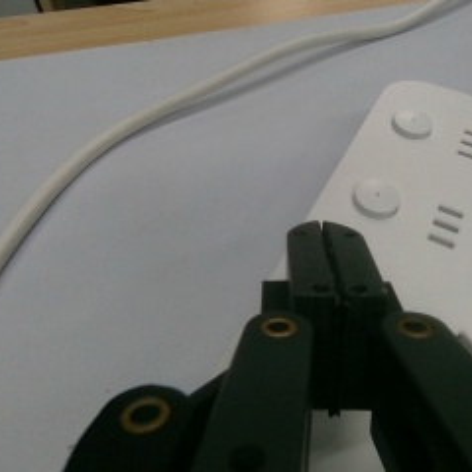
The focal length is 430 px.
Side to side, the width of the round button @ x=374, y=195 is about 1.4 cm.
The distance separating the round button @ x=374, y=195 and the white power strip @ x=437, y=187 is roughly 2.3 cm.
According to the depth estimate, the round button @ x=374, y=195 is 13.2 cm from the camera.
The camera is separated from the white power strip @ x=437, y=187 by 13.8 cm.
